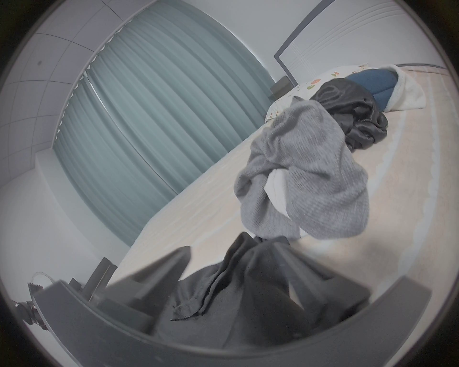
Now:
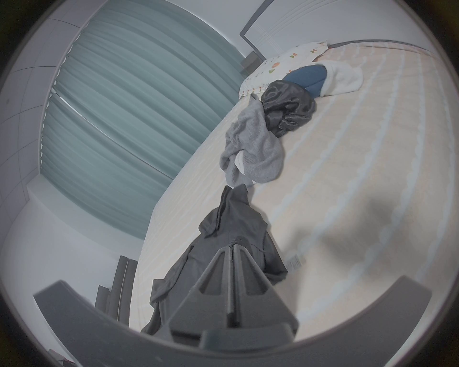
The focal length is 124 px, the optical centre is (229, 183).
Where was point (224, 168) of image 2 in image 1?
[241, 194]
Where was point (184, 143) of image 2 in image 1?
[198, 160]
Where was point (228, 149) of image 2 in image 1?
[254, 165]
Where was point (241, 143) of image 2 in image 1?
[286, 151]
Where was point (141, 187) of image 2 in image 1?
[143, 194]
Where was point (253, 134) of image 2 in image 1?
[317, 133]
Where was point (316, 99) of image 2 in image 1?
[384, 113]
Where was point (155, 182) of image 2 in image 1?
[158, 192]
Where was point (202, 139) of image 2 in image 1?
[217, 159]
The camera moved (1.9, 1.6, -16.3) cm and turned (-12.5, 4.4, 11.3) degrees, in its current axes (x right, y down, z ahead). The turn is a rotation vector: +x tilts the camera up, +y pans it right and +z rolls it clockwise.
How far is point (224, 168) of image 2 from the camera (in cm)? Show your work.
Match in image 1: (241, 194)
Lens distortion: small
Without the rotation = (241, 194) rotated by (12.5, -4.4, -11.3) degrees = (231, 165)
Disparity in x = 231 - 224 = 7 px, too small to triangulate
Estimated depth ≈ 42.1 cm
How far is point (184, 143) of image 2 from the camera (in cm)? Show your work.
Match in image 1: (198, 160)
Lens distortion: small
Without the rotation = (198, 160) rotated by (12.5, -4.4, -11.3) degrees = (178, 138)
Disparity in x = 178 - 184 = -6 px, too small to triangulate
Estimated depth ≈ 139.1 cm
